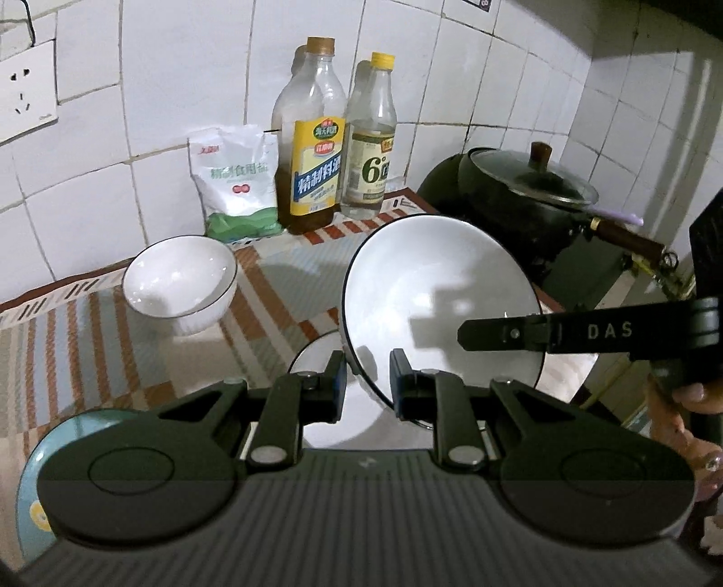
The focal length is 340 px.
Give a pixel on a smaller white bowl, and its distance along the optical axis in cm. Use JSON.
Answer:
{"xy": [181, 285], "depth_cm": 32.7}

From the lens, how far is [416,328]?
0.197 m

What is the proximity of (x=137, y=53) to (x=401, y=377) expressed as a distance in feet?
1.264

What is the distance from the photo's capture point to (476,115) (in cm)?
61.0

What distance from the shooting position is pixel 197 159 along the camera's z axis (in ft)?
1.153

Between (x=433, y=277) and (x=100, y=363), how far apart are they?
1.037 ft

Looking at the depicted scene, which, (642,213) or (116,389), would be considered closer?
(116,389)

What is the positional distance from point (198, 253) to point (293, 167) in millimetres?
154

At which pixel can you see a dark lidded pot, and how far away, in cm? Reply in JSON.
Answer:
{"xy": [524, 194], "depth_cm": 45.6}

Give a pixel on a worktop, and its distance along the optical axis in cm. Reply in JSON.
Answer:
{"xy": [113, 343], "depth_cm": 26.8}

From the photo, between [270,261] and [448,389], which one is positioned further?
[270,261]

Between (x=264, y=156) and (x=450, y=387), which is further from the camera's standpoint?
(x=264, y=156)

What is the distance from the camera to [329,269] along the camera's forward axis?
407mm

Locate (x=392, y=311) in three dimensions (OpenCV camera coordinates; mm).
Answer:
(16, 19, 195)

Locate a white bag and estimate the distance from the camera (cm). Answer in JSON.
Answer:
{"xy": [235, 181], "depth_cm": 38.1}

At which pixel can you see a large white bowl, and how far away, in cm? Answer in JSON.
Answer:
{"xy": [441, 303], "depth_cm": 20.3}

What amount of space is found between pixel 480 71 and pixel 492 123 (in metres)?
0.148

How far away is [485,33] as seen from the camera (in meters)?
0.475

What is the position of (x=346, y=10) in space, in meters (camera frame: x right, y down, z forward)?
(-0.024, -0.346, 0.333)

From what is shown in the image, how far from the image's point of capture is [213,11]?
9.80 inches

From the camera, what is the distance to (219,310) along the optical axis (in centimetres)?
28.2

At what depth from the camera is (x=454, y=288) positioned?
20.3 cm
